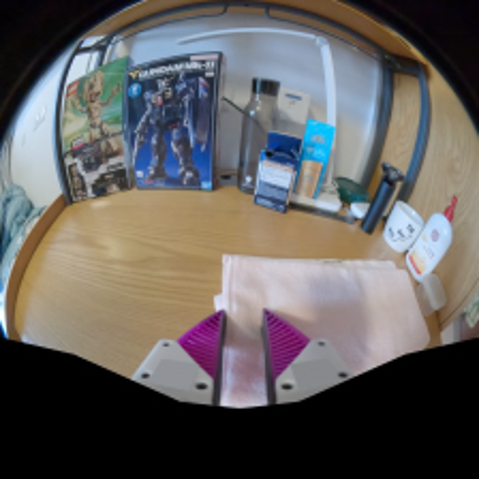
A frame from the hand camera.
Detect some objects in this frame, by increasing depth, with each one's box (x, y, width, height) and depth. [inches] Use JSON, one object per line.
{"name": "light pink cloth", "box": [214, 257, 216, 149], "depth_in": 8.0}
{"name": "black cylindrical device", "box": [361, 163, 43, 70], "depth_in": 9.9}
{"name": "blue Gundam model box", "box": [124, 53, 101, 137], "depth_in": 10.3}
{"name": "light blue box", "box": [299, 120, 37, 79], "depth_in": 11.6}
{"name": "dark transparent bottle", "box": [237, 77, 43, 118], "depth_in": 11.7}
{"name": "dark blue small box", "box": [254, 133, 48, 81], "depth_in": 12.4}
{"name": "white box", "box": [278, 88, 32, 36], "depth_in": 14.0}
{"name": "white desk lamp", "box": [177, 28, 165, 184], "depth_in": 15.2}
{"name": "dark green object", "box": [336, 177, 34, 28], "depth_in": 16.4}

